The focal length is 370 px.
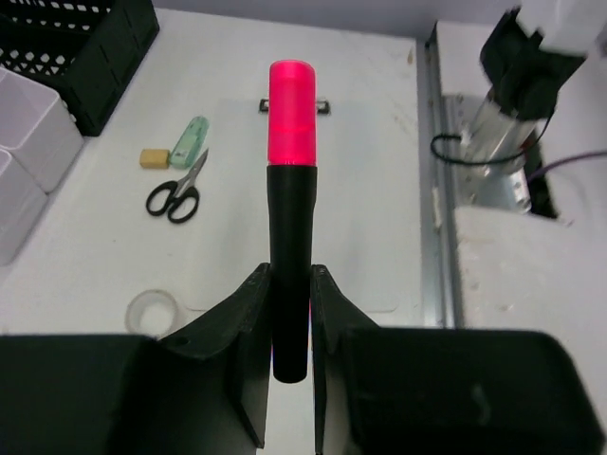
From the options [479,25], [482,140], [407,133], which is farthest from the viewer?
[479,25]

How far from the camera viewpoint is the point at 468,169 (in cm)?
46.2

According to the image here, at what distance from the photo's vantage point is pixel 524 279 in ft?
1.28

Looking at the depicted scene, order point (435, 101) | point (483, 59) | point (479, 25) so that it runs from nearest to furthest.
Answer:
point (483, 59) → point (435, 101) → point (479, 25)

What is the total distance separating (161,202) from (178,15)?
400 millimetres

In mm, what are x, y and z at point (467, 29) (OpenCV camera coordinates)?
(276, -348, 630)

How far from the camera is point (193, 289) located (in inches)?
14.63

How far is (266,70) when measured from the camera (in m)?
0.56

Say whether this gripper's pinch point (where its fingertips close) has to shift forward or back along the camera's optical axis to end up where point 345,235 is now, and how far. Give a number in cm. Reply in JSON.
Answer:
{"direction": "forward", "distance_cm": 26.4}

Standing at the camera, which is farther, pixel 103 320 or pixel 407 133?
pixel 407 133

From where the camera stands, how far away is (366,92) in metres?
0.55

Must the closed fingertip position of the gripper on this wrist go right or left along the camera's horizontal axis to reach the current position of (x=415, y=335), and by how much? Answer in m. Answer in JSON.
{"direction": "right", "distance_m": 0.016}

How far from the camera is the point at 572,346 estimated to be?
35.4cm

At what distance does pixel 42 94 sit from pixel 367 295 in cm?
42.6

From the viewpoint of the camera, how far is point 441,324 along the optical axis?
0.36 meters

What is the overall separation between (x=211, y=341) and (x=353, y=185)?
394mm

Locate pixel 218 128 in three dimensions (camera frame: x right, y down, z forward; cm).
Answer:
(-11.6, -13.8, 49.2)

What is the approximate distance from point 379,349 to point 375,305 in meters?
0.35

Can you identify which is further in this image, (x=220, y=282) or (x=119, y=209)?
(x=119, y=209)

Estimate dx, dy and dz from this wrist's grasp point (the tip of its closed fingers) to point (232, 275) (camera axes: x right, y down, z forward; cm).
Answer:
(-7.0, 2.8, 23.2)

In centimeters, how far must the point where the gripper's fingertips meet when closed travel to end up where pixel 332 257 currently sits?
25.2

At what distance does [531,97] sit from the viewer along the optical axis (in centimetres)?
36.1

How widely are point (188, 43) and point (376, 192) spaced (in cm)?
40.2

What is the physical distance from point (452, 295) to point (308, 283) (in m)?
0.30

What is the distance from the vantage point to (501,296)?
1.239ft

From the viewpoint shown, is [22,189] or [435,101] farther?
[435,101]

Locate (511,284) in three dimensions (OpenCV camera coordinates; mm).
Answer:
(215, 55, 385)
